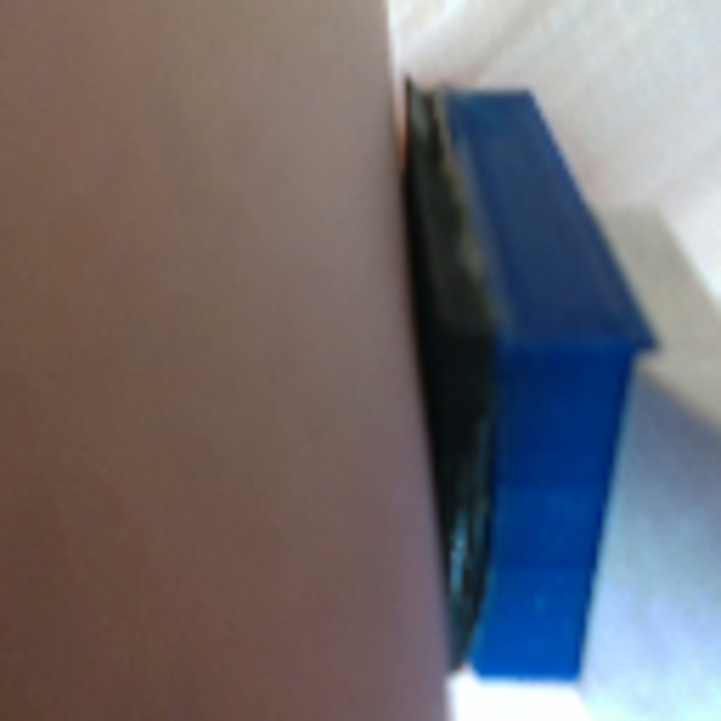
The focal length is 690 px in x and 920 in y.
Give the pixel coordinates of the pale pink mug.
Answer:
[183,368]

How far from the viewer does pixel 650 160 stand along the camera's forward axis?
216mm

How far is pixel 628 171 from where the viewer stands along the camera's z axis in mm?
218

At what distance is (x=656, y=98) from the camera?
8.18 inches

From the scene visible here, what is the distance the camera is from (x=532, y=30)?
0.197 m

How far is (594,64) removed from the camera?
7.96 inches

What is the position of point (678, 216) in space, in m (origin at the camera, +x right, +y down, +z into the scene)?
(0.102, -0.034, 0.225)

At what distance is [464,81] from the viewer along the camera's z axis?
203 mm

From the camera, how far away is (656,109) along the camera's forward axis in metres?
0.209

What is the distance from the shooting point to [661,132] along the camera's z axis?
21.3 centimetres
